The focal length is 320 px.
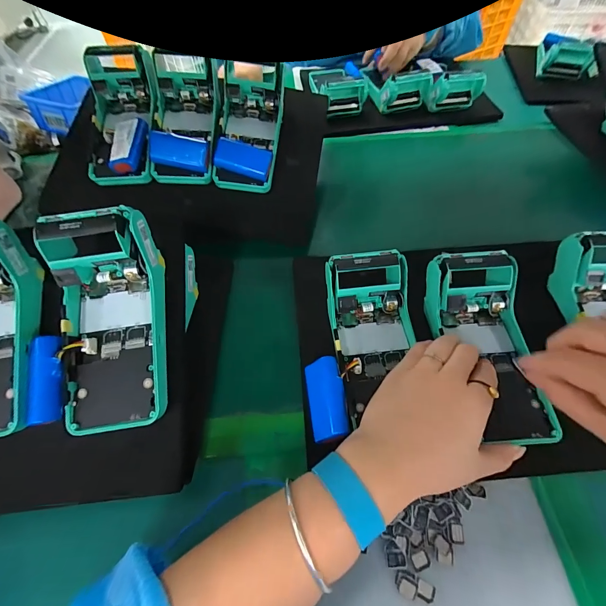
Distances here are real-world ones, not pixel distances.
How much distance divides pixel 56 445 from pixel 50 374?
0.178m

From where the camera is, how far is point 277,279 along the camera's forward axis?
1.304ft

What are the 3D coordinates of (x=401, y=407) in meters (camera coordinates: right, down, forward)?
(0.075, 0.079, 0.242)

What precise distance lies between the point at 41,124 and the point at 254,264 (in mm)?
470

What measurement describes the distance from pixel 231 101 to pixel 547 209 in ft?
1.754

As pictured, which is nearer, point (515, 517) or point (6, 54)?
point (515, 517)

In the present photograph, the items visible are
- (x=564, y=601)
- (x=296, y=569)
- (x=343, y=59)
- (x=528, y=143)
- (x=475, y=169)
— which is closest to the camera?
(x=296, y=569)

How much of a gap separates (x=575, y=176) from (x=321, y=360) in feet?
1.748

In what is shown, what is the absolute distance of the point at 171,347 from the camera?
0.284m

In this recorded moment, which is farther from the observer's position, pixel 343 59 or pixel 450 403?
pixel 343 59

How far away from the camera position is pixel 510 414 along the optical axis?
0.265 metres

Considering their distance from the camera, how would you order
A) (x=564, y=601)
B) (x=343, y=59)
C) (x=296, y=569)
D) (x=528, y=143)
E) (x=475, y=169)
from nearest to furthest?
1. (x=296, y=569)
2. (x=564, y=601)
3. (x=528, y=143)
4. (x=475, y=169)
5. (x=343, y=59)

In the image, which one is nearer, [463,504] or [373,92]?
[463,504]

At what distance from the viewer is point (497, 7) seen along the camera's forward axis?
1617 mm

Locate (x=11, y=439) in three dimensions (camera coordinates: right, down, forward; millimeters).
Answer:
(-285, 133, 312)

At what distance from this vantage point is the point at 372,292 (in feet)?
1.000

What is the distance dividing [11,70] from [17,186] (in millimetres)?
274

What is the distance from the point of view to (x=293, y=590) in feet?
0.604

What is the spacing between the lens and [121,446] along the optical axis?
26.9 cm

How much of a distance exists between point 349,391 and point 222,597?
0.529 feet

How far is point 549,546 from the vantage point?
0.249 meters

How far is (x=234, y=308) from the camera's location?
36.8 cm

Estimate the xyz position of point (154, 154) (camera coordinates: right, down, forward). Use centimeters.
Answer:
(-17.8, -17.9, 38.2)
